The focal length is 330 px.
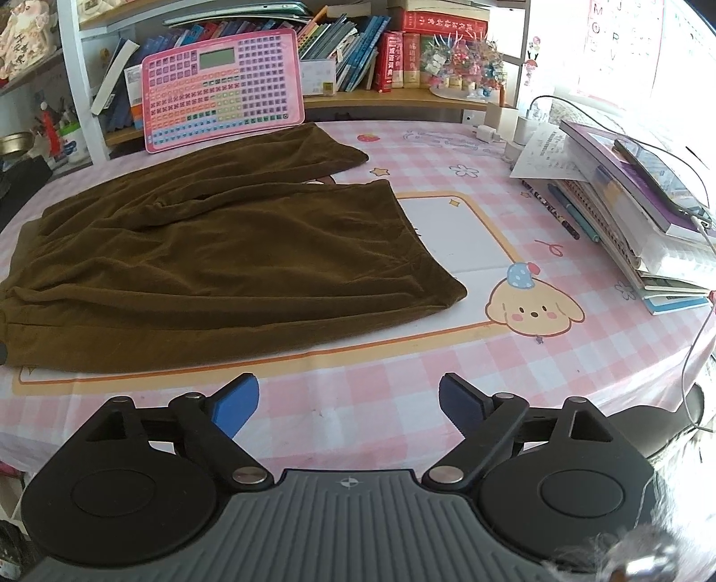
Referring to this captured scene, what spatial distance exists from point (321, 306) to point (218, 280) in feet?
0.318

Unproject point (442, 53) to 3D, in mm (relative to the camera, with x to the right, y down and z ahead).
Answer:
(202, -513, 541)

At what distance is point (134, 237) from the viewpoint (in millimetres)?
305

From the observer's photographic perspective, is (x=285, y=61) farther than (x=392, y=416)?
Yes

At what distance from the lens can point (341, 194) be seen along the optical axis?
359 mm

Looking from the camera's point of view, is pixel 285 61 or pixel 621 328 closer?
pixel 621 328

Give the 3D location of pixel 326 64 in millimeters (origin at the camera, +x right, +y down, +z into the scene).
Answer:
(-39, -469, 550)

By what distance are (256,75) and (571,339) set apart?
0.643 metres

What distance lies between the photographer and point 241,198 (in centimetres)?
35.2

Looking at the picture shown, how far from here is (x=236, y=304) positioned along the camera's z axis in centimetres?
23.4

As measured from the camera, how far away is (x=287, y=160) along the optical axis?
434 millimetres

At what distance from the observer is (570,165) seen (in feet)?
1.136

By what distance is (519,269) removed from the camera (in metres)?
0.289

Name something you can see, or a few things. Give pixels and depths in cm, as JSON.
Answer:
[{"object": "thick red volume", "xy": [391, 53], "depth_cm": 56.3}]

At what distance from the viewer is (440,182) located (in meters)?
0.405

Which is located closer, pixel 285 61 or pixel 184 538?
pixel 184 538

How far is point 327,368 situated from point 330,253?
111 millimetres

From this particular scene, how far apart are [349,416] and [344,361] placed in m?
0.040
